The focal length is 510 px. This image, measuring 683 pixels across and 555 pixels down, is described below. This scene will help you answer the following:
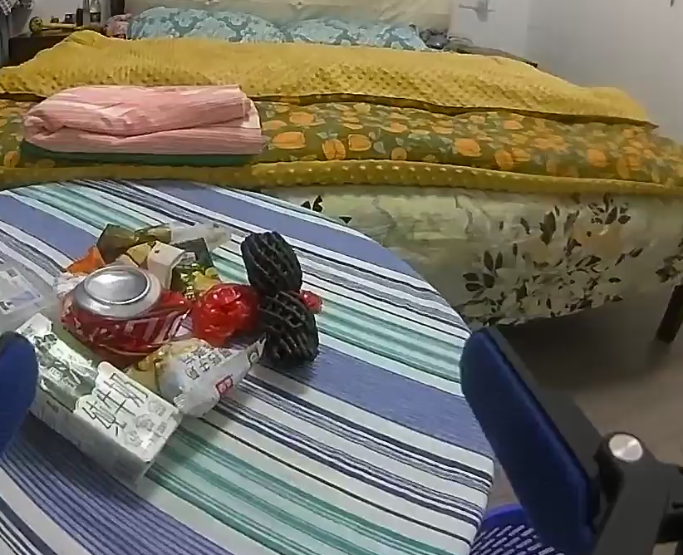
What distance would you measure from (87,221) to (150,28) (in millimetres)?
1677

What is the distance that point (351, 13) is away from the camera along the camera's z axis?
225.4 cm

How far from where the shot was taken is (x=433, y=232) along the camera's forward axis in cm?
79.9

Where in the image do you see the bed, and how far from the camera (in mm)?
(413, 149), 783 mm

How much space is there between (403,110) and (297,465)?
0.939 meters

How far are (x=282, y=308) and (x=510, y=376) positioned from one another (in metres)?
0.304

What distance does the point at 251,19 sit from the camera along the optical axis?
198.6cm

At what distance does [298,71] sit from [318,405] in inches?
36.39

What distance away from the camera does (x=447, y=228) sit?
804 millimetres

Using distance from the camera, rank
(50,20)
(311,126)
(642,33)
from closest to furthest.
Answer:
1. (311,126)
2. (642,33)
3. (50,20)

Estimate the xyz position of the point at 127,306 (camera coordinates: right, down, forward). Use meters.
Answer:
(-0.143, 0.022, 0.325)

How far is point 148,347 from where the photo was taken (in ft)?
1.118

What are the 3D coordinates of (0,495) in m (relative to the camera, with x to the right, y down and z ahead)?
(-0.200, 0.147, 0.245)

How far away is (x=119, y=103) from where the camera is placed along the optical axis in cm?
66.2

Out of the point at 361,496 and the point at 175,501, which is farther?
the point at 361,496

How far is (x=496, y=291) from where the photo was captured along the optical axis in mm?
891

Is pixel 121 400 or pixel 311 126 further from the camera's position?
pixel 311 126

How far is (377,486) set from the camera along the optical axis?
32.0 cm

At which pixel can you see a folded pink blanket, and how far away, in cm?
[147, 120], 62.9 cm
